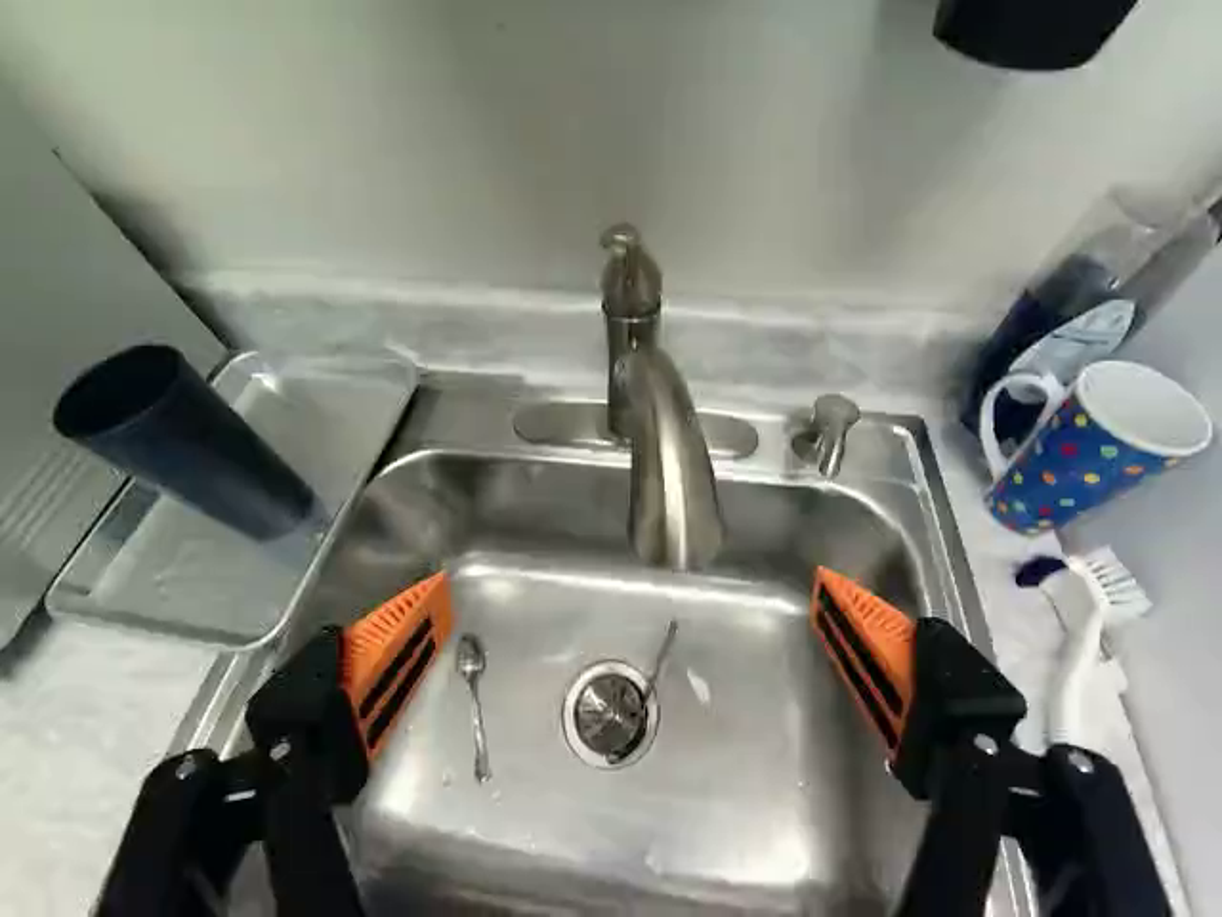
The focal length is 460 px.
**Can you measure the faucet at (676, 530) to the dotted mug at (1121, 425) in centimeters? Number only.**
35.3

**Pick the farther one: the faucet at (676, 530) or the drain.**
drain

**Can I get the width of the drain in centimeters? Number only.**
10.9

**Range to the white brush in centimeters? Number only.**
33.8

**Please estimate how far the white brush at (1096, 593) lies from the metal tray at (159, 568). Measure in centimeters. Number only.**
79.7

